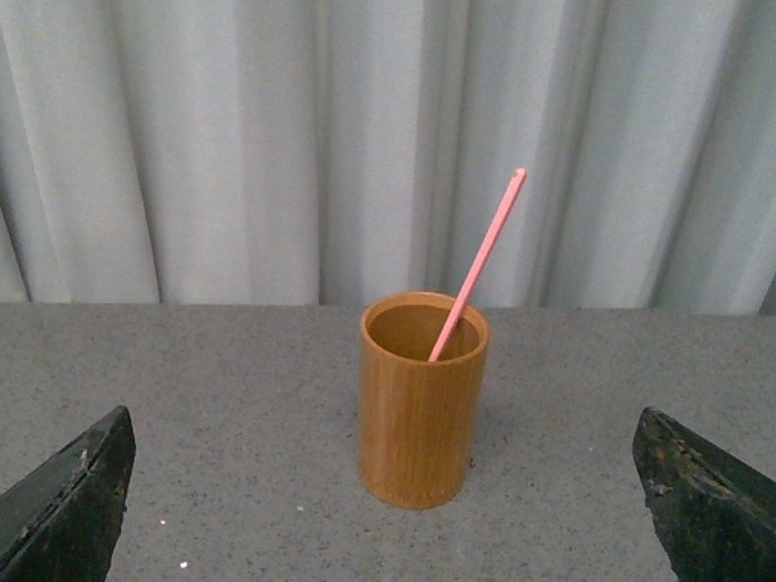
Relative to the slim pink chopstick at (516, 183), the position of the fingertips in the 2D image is lower.
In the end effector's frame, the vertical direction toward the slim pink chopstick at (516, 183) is down.
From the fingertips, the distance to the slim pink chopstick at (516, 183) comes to 32.9 cm.
